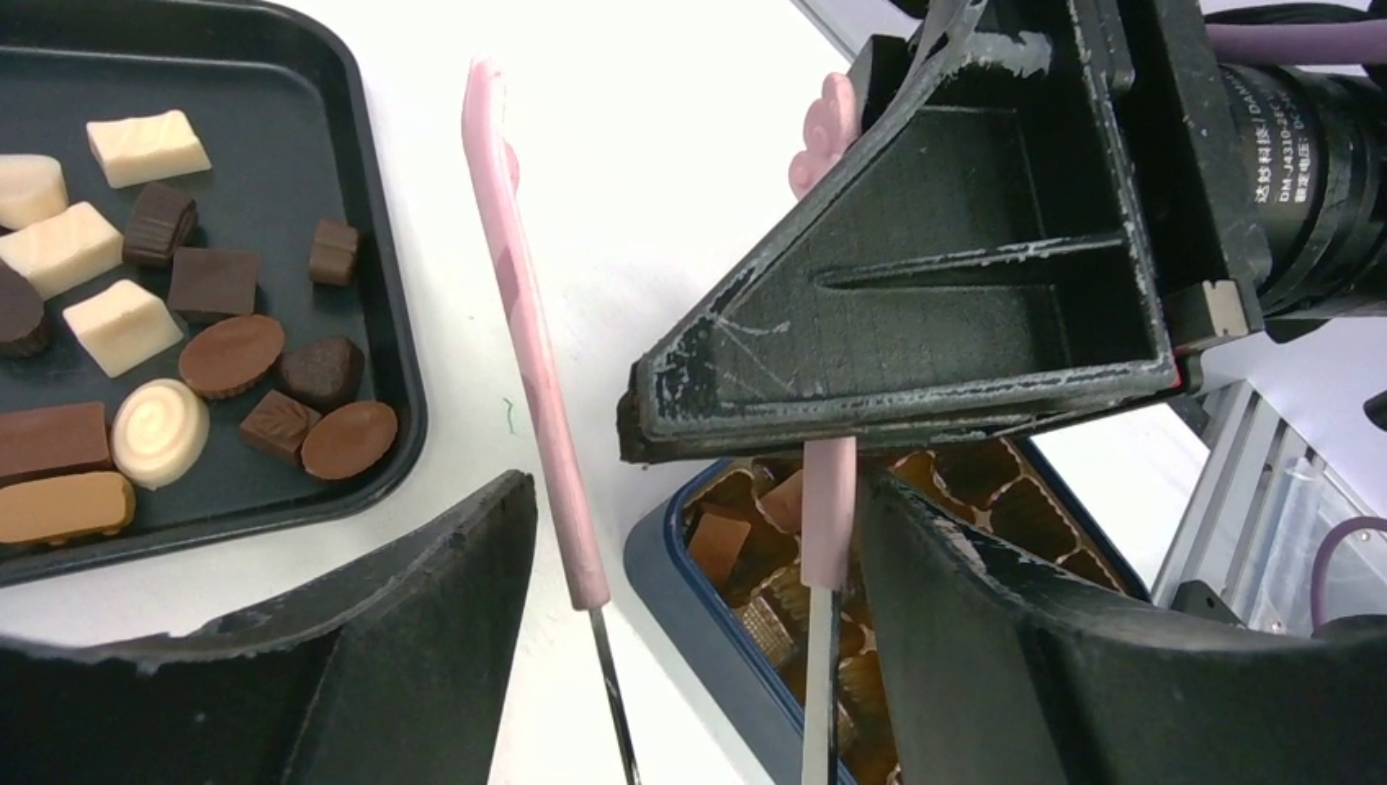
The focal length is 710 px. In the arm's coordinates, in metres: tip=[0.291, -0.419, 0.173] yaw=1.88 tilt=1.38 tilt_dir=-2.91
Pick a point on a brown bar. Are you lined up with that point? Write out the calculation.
Brown bar: pixel (54, 442)
Going straight down, the gripper lands at: (695, 483)
Offset right in the picture: about -0.170 m
Offset up in the picture: about 0.041 m
Picture right, in the arm's axes = (cos(yaw), sin(yaw)) = (cos(1.88), sin(1.88)) = (-0.304, 0.953)
Picture up, in the arm's axes = (-sin(yaw), cos(yaw)) = (-0.953, -0.304)
Move = offset right * picture right + offset up * picture up = -0.170 * (-0.304, 0.953) + 0.041 * (-0.953, -0.304) = (0.013, -0.174) m
Target = tip + move = (0.291, -0.419) + (0.013, -0.174) = (0.304, -0.593) m
Distance to move = sqrt(0.013^2 + (-0.174)^2) = 0.174 m
Lined up (within 0.02 m)? 0.174 >= 0.02, so no
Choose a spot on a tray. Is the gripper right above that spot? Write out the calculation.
Tray: pixel (242, 64)
Going straight down, the gripper lands at: (695, 483)
Offset right in the picture: about -0.168 m
Offset up in the picture: about 0.232 m
Picture right, in the arm's axes = (cos(yaw), sin(yaw)) = (cos(1.88), sin(1.88)) = (-0.304, 0.953)
Picture up, in the arm's axes = (-sin(yaw), cos(yaw)) = (-0.953, -0.304)
Move = offset right * picture right + offset up * picture up = -0.168 * (-0.304, 0.953) + 0.232 * (-0.953, -0.304) = (-0.170, -0.231) m
Target = tip + move = (0.291, -0.419) + (-0.170, -0.231) = (0.121, -0.650) m
Distance to move = sqrt((-0.170)^2 + (-0.231)^2) = 0.287 m
Lined up (within 0.02 m)? 0.287 >= 0.02, so no
